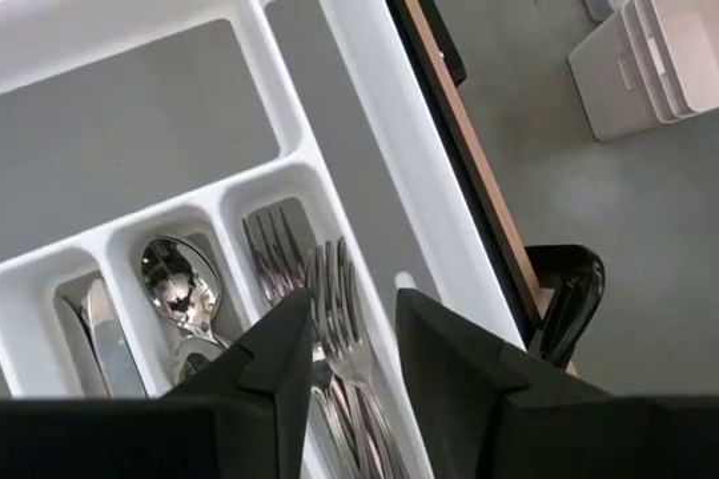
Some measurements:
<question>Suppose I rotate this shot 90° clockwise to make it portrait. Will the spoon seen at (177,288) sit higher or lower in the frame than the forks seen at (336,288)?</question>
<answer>higher</answer>
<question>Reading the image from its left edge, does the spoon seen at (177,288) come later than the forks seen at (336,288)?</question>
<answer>no</answer>
